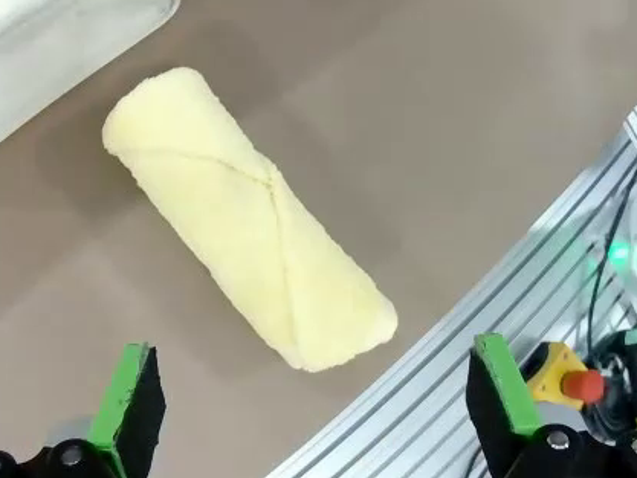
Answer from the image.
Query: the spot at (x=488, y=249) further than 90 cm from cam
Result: No.
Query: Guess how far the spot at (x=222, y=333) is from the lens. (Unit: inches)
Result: ~15.7 in.
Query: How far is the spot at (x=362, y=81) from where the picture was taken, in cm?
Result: ~42.6 cm.
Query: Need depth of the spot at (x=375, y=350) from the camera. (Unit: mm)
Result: ~424 mm.
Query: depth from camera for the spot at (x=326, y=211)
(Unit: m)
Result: ~0.417 m.
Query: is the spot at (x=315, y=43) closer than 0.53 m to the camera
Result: Yes.
